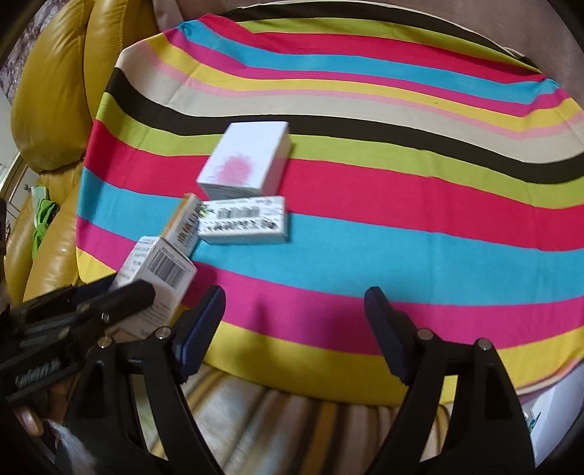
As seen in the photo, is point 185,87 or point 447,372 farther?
point 185,87

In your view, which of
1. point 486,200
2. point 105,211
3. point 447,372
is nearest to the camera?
point 447,372

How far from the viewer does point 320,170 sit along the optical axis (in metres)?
0.221

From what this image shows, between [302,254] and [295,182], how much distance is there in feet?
0.249

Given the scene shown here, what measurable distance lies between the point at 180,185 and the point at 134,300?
0.174 m

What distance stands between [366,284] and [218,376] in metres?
0.135

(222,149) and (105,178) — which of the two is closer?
(222,149)

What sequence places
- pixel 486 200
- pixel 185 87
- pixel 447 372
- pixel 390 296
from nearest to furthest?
pixel 447 372 → pixel 390 296 → pixel 486 200 → pixel 185 87

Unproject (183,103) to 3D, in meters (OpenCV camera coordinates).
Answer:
(-0.188, -0.211, 0.303)

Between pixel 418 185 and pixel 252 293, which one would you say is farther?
pixel 418 185

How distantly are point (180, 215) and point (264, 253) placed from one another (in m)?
0.082

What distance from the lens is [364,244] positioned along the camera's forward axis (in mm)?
179

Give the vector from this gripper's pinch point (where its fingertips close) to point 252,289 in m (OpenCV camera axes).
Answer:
(-0.036, 0.012, 0.043)

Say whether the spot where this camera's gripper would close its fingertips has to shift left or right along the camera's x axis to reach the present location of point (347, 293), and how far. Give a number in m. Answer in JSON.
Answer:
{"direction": "right", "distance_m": 0.039}

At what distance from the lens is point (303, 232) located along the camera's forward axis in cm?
19.1

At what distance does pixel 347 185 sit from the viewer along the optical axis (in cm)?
20.9

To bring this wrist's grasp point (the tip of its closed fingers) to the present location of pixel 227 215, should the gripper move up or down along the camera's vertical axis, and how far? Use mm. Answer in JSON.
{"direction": "up", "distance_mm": 47}

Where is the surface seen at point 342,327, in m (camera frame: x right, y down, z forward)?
(0.035, 0.073, 0.150)

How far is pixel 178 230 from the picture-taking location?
0.173 meters

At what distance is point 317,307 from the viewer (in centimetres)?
16.0

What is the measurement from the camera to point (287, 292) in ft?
0.553

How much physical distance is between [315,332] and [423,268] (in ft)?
0.333

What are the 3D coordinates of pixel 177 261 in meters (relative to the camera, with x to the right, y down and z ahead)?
(-0.079, 0.022, 0.135)

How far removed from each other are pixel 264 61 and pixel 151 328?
485 millimetres

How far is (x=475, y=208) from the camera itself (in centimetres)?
17.9

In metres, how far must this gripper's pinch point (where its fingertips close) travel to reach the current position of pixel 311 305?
0.040

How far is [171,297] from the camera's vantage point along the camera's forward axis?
0.129m
